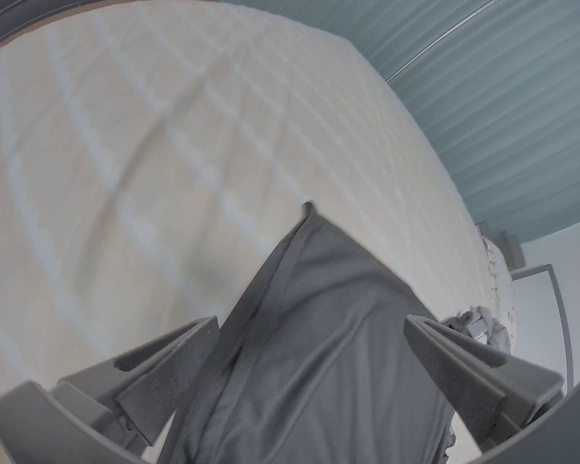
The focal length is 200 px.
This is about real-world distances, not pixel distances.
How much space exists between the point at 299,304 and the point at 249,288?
51 mm

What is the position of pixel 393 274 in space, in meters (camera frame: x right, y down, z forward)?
(0.156, 0.066, 0.279)

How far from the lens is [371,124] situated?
447mm

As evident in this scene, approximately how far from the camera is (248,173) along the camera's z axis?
0.685ft

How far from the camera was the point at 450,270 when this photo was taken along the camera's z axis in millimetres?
448

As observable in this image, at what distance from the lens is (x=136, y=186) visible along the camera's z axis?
0.475ft

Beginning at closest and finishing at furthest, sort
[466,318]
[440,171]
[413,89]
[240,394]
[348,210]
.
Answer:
[240,394]
[348,210]
[466,318]
[440,171]
[413,89]

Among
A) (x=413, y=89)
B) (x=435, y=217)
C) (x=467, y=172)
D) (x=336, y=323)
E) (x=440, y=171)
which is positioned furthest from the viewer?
(x=467, y=172)

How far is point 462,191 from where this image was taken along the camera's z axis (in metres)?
1.176

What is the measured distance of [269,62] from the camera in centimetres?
30.1

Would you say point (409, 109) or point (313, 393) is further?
point (409, 109)

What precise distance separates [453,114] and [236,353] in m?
1.541

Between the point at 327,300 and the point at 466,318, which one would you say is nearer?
the point at 327,300

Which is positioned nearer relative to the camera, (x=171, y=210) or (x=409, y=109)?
(x=171, y=210)

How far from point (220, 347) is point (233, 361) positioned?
0.65 inches

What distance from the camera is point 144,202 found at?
14.6 cm

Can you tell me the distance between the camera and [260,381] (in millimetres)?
147

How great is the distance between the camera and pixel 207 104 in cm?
20.4

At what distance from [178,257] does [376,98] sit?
0.739m

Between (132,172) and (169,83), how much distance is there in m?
0.128

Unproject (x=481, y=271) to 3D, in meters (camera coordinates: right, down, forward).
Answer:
(0.937, 0.209, 0.727)

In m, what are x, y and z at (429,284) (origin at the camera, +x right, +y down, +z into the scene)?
(0.285, 0.112, 0.354)

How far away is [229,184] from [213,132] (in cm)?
6.5
